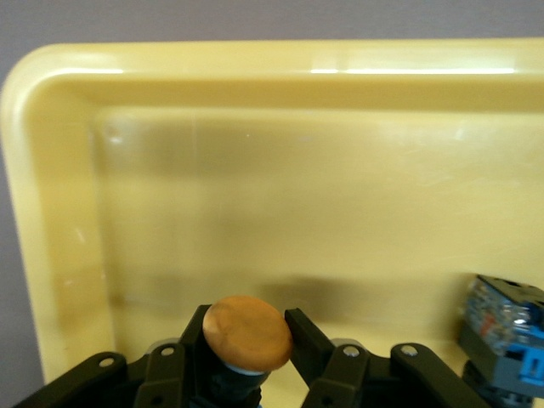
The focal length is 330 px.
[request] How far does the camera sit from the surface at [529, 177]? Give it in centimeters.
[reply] 14.9
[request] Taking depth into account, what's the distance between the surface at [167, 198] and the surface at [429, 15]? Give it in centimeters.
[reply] 15.0
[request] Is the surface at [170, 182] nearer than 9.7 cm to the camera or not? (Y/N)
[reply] N.
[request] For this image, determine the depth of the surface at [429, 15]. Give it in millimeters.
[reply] 138
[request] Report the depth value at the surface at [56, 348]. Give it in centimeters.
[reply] 17.6
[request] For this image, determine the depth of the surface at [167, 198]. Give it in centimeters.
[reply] 17.6
